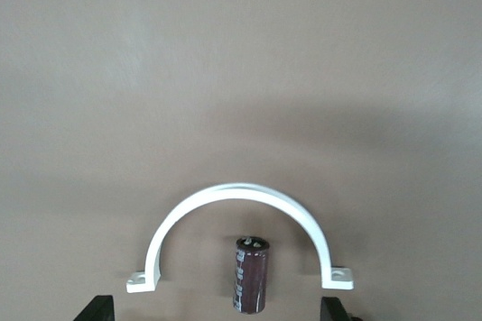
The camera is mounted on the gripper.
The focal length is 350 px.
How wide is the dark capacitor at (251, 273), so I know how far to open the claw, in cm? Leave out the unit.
2.7
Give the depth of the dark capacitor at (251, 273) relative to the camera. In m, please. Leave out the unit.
0.298
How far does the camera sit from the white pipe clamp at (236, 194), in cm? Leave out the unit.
28.7
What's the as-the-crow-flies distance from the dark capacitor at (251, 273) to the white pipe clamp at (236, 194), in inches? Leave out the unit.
2.8
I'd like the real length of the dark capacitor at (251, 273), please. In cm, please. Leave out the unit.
6.7
